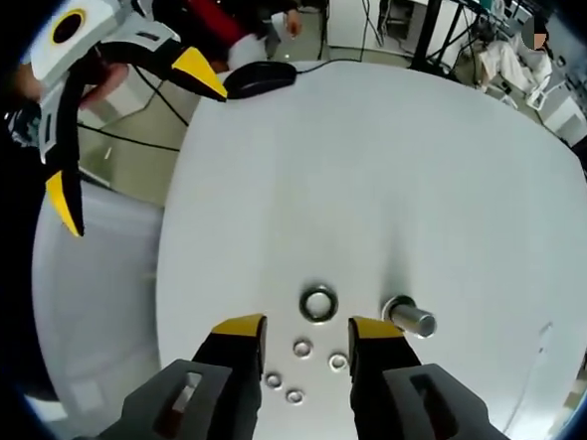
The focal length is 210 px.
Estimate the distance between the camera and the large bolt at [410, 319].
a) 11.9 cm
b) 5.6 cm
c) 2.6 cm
a
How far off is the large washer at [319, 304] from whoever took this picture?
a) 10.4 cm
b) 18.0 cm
b
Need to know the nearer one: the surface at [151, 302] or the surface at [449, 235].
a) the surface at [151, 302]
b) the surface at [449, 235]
b
